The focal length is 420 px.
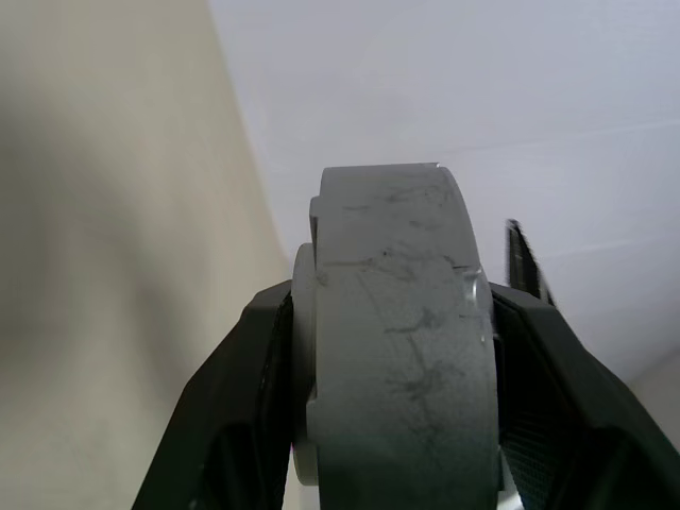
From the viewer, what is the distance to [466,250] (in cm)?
7.4

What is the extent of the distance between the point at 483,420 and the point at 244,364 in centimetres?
3.8

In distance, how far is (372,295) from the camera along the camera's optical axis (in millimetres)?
69

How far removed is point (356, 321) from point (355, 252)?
0.01 m

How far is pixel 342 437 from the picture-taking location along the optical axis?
0.06 meters

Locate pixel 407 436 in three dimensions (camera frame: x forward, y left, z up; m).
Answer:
(0.062, -0.010, -0.027)

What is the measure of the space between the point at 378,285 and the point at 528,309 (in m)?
0.03

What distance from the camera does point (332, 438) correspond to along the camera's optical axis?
62mm

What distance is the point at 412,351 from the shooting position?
0.07m

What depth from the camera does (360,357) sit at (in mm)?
65

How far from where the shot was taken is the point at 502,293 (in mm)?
83

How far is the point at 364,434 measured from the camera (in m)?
0.06

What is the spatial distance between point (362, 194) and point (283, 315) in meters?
0.03

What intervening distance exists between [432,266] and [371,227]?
0.01m

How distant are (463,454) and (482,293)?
2.6cm

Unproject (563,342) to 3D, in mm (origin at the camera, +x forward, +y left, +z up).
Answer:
(68, -37, -14)

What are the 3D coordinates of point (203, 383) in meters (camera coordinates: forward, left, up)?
(0.066, 0.021, -0.020)

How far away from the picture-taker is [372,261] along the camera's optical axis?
73mm
